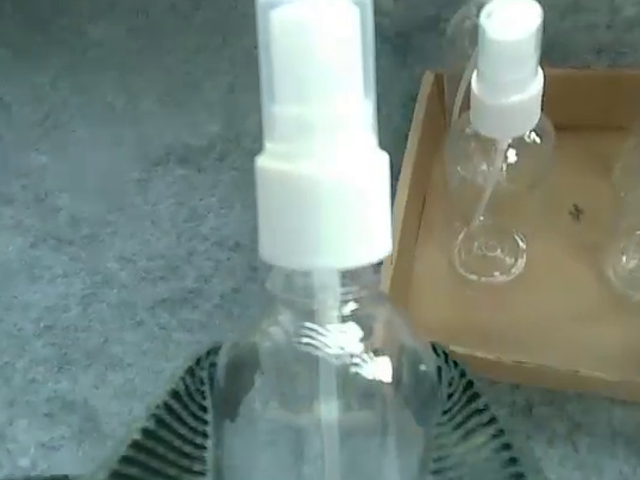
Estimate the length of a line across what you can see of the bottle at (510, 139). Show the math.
Physical size ≈ 3.9 cm
Edge pixels: (446, 139), (553, 139)
Size in pixels = 553 − 446 = 107 px
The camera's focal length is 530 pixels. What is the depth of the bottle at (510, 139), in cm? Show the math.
Distance = focal length × physical size / size in pixels = 530 × 3.9 / 107 = 19.3 cm
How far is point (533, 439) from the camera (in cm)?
22.4
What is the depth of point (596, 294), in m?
0.248
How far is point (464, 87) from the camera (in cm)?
23.9
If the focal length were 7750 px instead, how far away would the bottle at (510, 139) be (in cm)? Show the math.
Distance = focal length × physical size / size in pixels = 7750 × 3.9 / 107 = 282.5 cm
